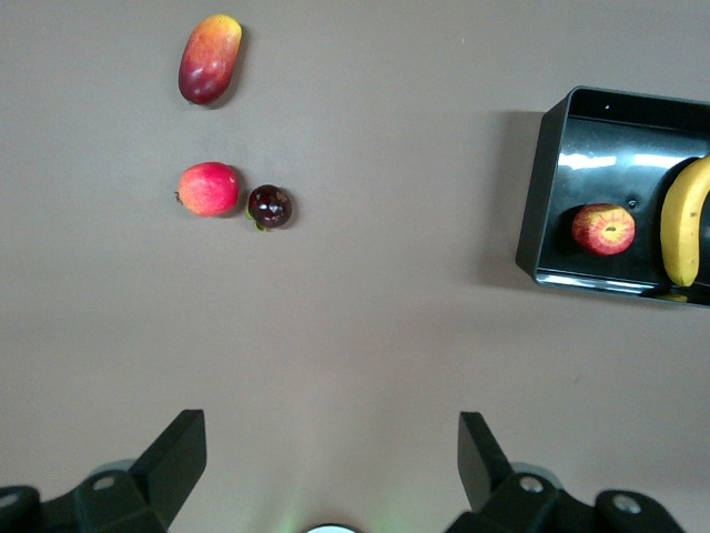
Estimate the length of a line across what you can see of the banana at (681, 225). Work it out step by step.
Physical size ≈ 16.4 cm
Edge pixels: (674, 281), (690, 163)
Apparent size = √((690 − 674)² + (281 − 163)²) = 119 px
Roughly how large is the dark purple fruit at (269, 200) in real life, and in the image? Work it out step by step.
Physical size ≈ 5.9 cm
Edge pixels: (269, 184), (269, 228)
Apparent size = 228 − 184 = 44 px
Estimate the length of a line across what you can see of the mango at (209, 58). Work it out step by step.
Physical size ≈ 6.5 cm
Edge pixels: (184, 52), (234, 64)
Apparent size = √((234 − 184)² + (64 − 52)²) = 51 px
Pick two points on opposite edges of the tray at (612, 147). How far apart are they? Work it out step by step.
Physical size ≈ 27.6 cm
Edge pixels: (611, 293), (636, 95)
Apparent size = √((636 − 611)² + (293 − 95)²) = 200 px
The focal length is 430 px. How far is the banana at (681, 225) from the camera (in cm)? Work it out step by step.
Depth = focal length × physical size ÷ apparent size = 430 × 16.4 ÷ 119 = 59.3 cm
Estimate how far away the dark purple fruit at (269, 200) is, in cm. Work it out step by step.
Depth = focal length × physical size ÷ apparent size = 430 × 5.9 ÷ 44 = 57.7 cm
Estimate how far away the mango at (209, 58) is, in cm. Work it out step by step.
Depth = focal length × physical size ÷ apparent size = 430 × 6.5 ÷ 51 = 54.8 cm
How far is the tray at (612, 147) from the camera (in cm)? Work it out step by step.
Depth = focal length × physical size ÷ apparent size = 430 × 27.6 ÷ 200 = 59.3 cm
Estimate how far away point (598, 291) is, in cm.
57.2
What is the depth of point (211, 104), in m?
0.613
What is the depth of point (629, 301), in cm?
64.1
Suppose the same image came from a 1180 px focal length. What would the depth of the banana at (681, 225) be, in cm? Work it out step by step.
Depth = focal length × physical size ÷ apparent size = 1180 × 16.4 ÷ 119 = 162.6 cm
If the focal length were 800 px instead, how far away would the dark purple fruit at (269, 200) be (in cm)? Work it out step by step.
Depth = focal length × physical size ÷ apparent size = 800 × 5.9 ÷ 44 = 107.3 cm
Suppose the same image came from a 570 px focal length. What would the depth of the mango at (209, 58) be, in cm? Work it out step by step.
Depth = focal length × physical size ÷ apparent size = 570 × 6.5 ÷ 51 = 72.6 cm
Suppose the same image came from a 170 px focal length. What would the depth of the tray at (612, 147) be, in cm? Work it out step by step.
Depth = focal length × physical size ÷ apparent size = 170 × 27.6 ÷ 200 = 23.5 cm
